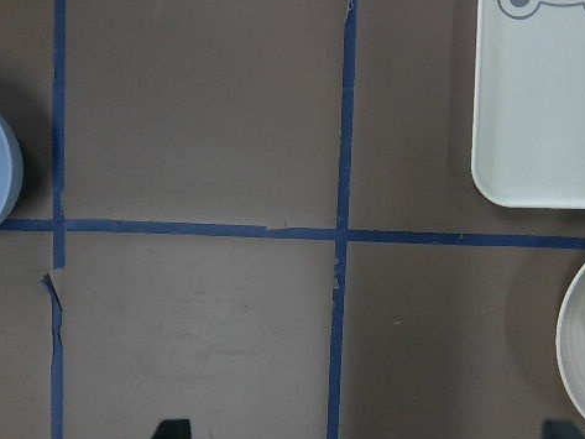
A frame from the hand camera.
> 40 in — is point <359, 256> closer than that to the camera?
Yes.
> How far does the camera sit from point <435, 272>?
19 in.
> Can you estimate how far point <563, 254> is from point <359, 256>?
7 in.
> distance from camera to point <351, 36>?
19 in.
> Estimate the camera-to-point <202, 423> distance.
20 in.
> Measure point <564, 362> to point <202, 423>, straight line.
12 in.
